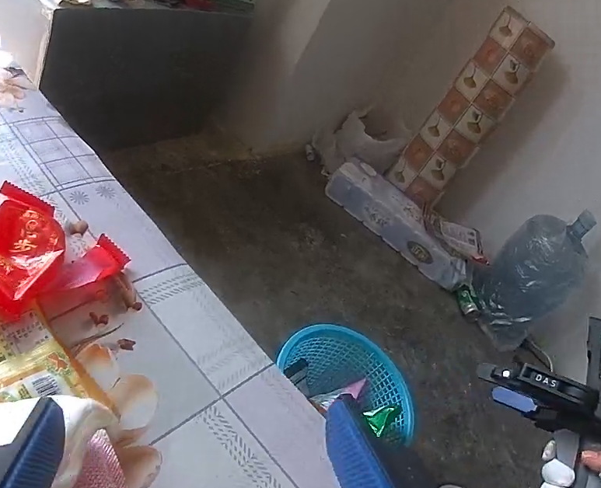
From this vantage point, how far off is pixel column 577, row 439? Tell me briefly.
38 centimetres from the camera.

From this vantage point, how far off is pixel column 34, row 305? Tell me briefly.
24 centimetres from the camera.

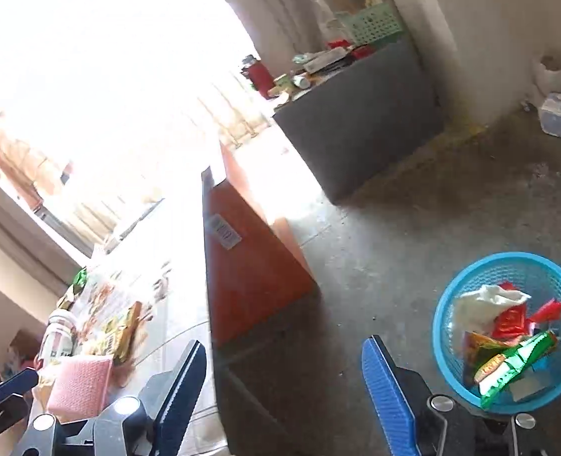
From this vantage point, how far off is pixel column 97, row 208? Tell me briefly.
242 centimetres from the camera.

From this vantage point, how far off is pixel column 61, row 264? Tell me briefly.
130 centimetres from the camera.

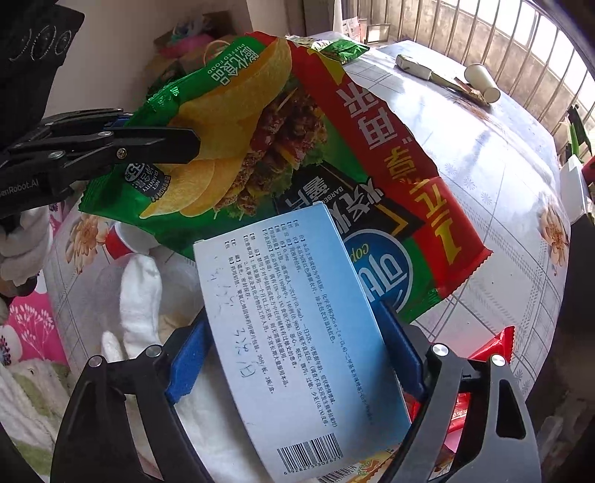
From this vantage point, how far off is pixel column 349, row 337? Tell me briefly.
9 centimetres from the camera.

From this vantage point, how far off is pixel column 255, row 261? Tell me briefly.
10 centimetres from the camera.

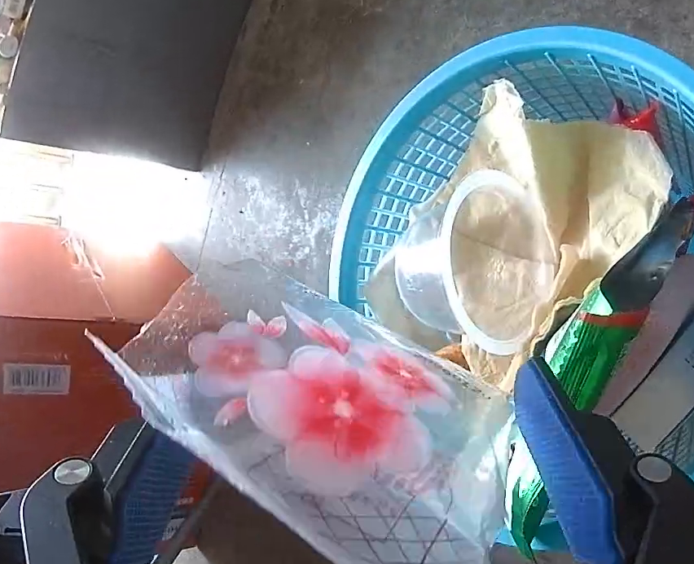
From this vantage point, how far off is pixel column 191, row 120? Tell me briefly.
90 centimetres from the camera.

From this vantage point, how far off is pixel column 661, row 2? Tell me briefly.
34 centimetres from the camera.

